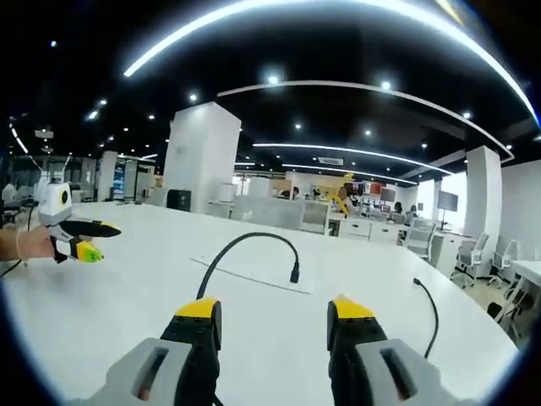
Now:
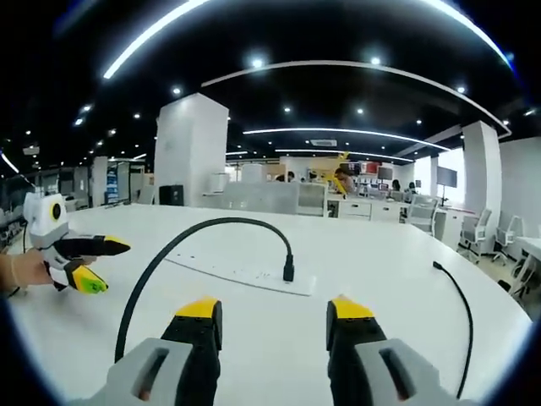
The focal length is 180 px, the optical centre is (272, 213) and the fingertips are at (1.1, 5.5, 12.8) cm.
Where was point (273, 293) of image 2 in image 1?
[276, 289]
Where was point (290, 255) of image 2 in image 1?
[297, 263]
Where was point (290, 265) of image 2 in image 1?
[296, 270]
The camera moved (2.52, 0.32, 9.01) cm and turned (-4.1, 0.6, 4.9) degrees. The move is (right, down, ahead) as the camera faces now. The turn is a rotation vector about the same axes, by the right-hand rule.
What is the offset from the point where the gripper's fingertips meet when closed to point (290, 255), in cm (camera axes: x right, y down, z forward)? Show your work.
Match in image 1: (297, 263)
Lens distortion: too large to triangulate
Estimated depth ≈ 25.8 cm
Right of the camera ≈ 2.5 cm
Down from the camera ≈ 6.2 cm
From the fingertips = (right, down, depth) − fingertips = (2.5, 6.2, 25.8) − (1.1, 5.5, 12.8) = (1.4, 0.7, 13.0) cm
Would the fingertips close on that exact spot? no
